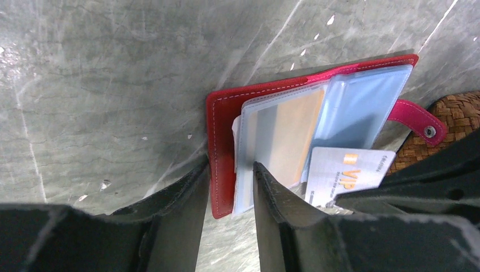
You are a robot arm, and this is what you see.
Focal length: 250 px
Compute the depth of the red wallet seen at (225, 100) in camera coordinates. No need to be exact. Reply in plain English.
Answer: Along the camera's viewing axis, the red wallet seen at (225, 100) is 12 cm out.
Relative to the gripper, how far over to the left or right is the woven basket seen at (455, 109)? No need to be exact. Reply in plain English.
Answer: To be in line with the woven basket seen at (455, 109), the fingertips should slide 22 cm right.
How far to go forward till I'm level with the woven basket seen at (455, 109)? No need to be exact. Reply in plain English.
Answer: Along where the gripper points, the separation between its tips and the woven basket seen at (455, 109) is 9 cm.
